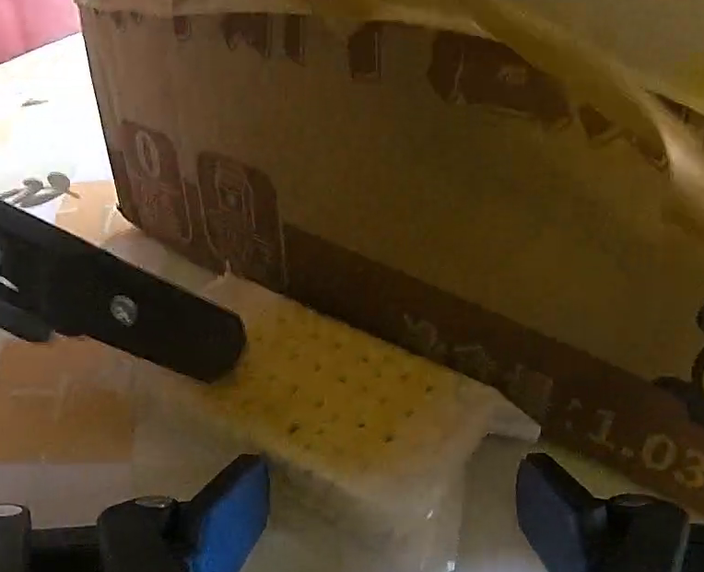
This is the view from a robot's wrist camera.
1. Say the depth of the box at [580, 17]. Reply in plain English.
I'd say 0.107 meters.
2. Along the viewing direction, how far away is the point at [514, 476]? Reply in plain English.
The depth is 0.166 meters.
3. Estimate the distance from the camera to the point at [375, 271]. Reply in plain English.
Its depth is about 0.181 meters.
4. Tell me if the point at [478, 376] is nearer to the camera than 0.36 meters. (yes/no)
yes
